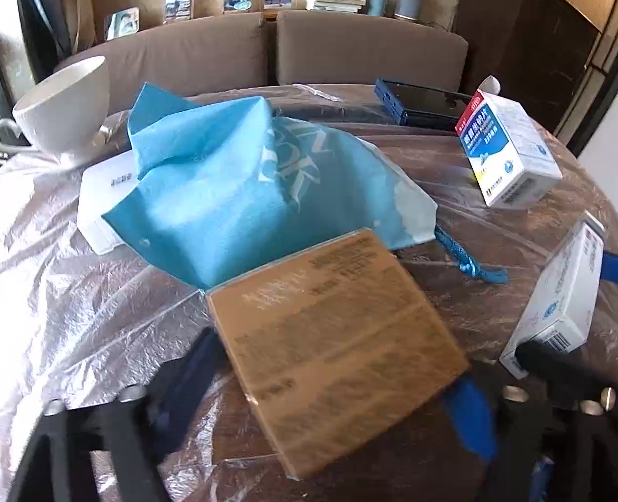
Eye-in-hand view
Which is nearer to us in this shot, the spot at pixel column 489, row 117 or the spot at pixel column 443, row 127? Format: JSON
Answer:
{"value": "spot at pixel column 489, row 117"}
Where along the depth axis is the spot at pixel column 193, row 45, counting from the camera? Report lengths in millimeters. Roughly is fine. Format: JSON
Answer:
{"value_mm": 902}
Which lies at a shorter distance from the camera: the spot at pixel column 112, row 260 or the spot at pixel column 439, row 69? Format: JSON
Answer:
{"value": "spot at pixel column 112, row 260"}
Which one's nearer, the spot at pixel column 167, row 25 or the spot at pixel column 445, row 158? Format: JSON
Answer:
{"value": "spot at pixel column 445, row 158"}
